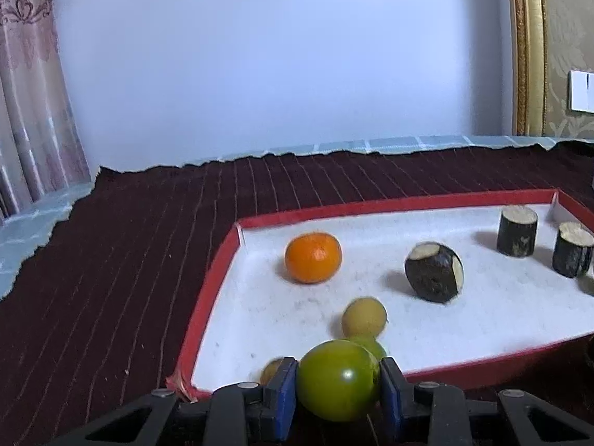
Which side of the peeled dark chunk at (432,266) is the inner side, facing the glossy green fruit at (337,379), in the image, left or right?
Options: right | left
Answer: left
Sweeping your gaze from the left side of the picture, which of the glossy green fruit at (337,379) or the peeled dark chunk would you notice later?
Options: the peeled dark chunk | the glossy green fruit
Answer: the peeled dark chunk
For a loop over y counting down from height-1 in top-left-origin pixel coordinates, which is reached first, the peeled dark chunk or the glossy green fruit at (337,379)?
Options: the peeled dark chunk | the glossy green fruit
Answer: the glossy green fruit
